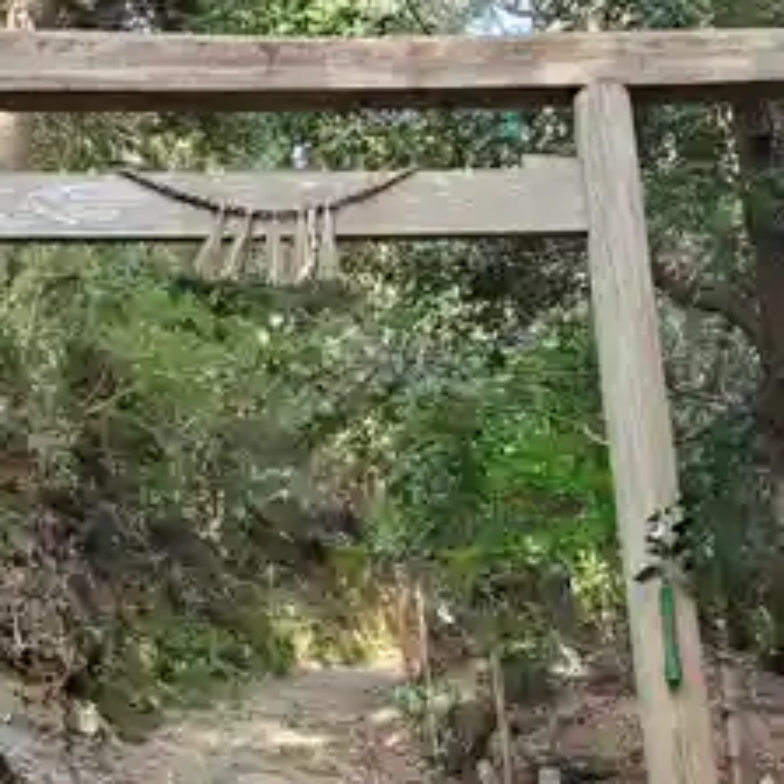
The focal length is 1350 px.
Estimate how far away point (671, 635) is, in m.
4.14
